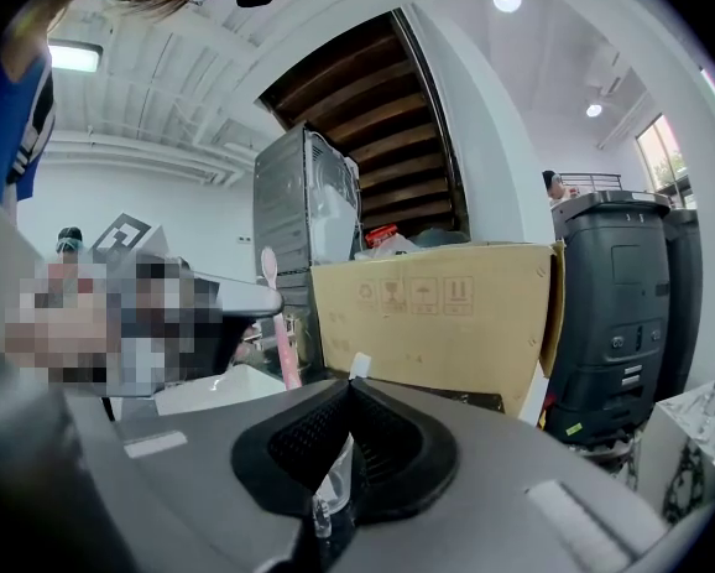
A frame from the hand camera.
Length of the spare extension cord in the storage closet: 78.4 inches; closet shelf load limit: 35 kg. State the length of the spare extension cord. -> The spare extension cord is 78.4 inches long.
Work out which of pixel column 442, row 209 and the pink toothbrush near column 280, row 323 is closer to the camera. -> the pink toothbrush near column 280, row 323
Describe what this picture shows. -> A wide-angle view from a gripper in a white-walled room shows an open cardboard box, large dark bins on the right, a pink toothbrush-like object, and a pixelated area on the left.
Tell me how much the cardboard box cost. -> Can't tell from the photo.
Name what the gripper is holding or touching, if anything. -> Something clear, apparently plastic, between its jaws.
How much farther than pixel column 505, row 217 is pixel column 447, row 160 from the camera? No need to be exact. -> approximately 0.9 meters
